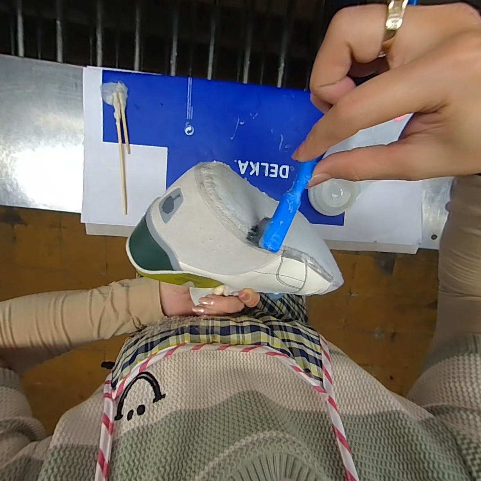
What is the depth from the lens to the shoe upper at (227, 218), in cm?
23.0
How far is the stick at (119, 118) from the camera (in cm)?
41.4
